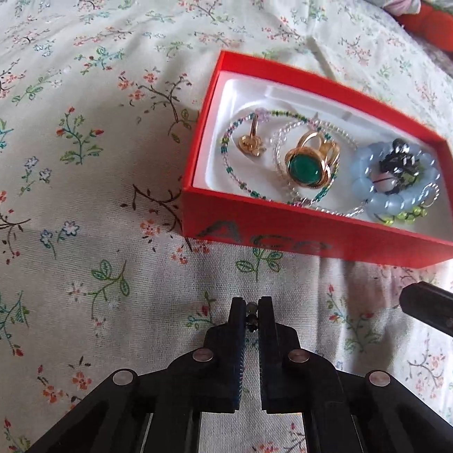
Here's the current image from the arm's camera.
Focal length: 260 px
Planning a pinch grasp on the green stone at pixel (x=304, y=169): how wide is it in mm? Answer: about 16 mm
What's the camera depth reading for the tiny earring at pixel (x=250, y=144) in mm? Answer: about 125 mm
